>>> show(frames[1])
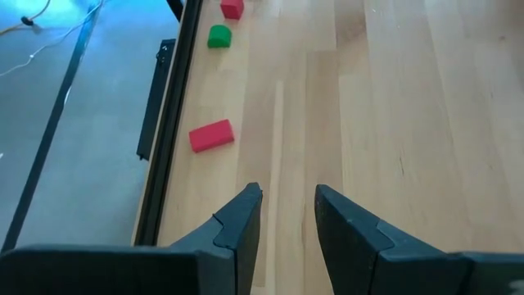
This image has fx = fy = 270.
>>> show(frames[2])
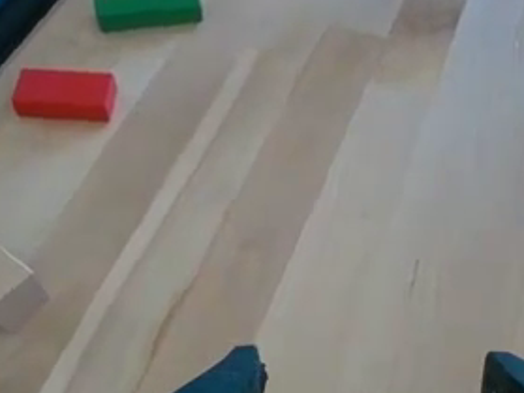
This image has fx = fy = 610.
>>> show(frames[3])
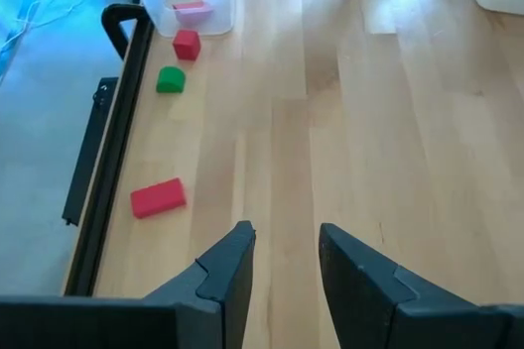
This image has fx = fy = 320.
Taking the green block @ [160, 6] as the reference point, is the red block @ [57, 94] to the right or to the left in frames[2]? left
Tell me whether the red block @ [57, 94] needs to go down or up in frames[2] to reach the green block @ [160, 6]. up
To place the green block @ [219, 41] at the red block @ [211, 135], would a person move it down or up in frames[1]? down
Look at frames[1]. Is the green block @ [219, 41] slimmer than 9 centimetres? Yes
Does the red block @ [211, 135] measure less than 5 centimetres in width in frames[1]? Yes
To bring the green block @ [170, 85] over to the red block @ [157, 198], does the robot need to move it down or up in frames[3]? down
